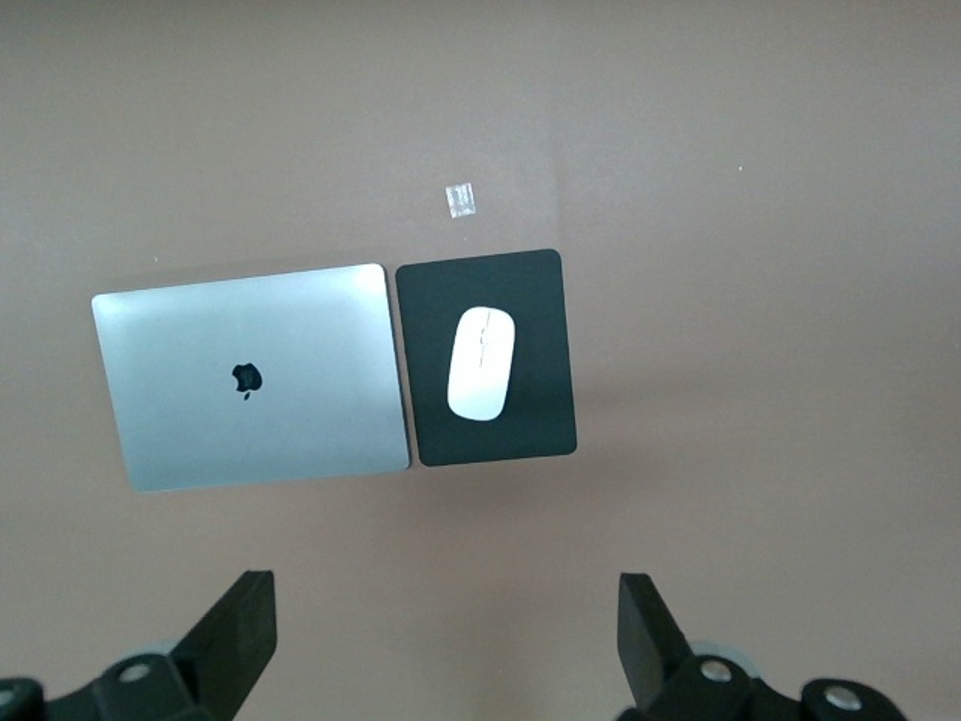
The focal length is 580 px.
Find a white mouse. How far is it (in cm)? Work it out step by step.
Position in the image: (482, 353)
Endpoints: (472, 420), (488, 308)
Span in pixels = sqrt((488 - 472)^2 + (420 - 308)^2) = 113 px
Actual span: about 11.3 cm
Depth = focal length * actual span / span in pixels = 580 * 11.3 / 113 = 58.0 cm
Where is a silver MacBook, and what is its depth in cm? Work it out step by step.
Position in the image: (248, 379)
Endpoints: (111, 398), (396, 365)
Span in pixels = sqrt((396 - 111)^2 + (398 - 365)^2) = 287 px
Actual span: about 30.6 cm
Depth = focal length * actual span / span in pixels = 580 * 30.6 / 287 = 61.8 cm
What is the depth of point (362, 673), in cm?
65.2
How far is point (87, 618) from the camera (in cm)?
65.7
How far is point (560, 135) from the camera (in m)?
0.546
